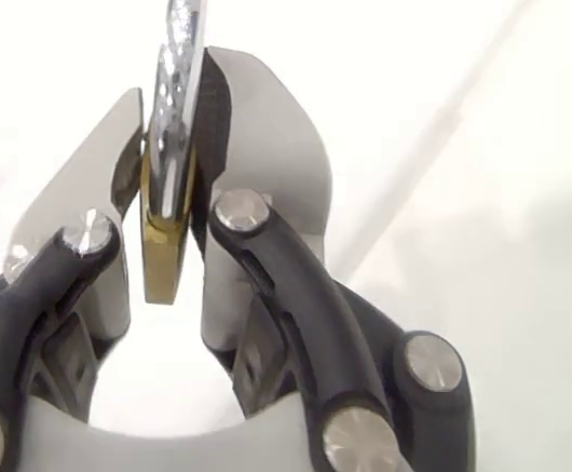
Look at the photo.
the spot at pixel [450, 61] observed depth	20.0cm
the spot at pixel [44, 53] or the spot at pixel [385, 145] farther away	The spot at pixel [44, 53]
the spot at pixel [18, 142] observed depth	33.8cm
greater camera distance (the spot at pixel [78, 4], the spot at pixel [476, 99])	The spot at pixel [78, 4]
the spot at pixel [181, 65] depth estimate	8.2cm
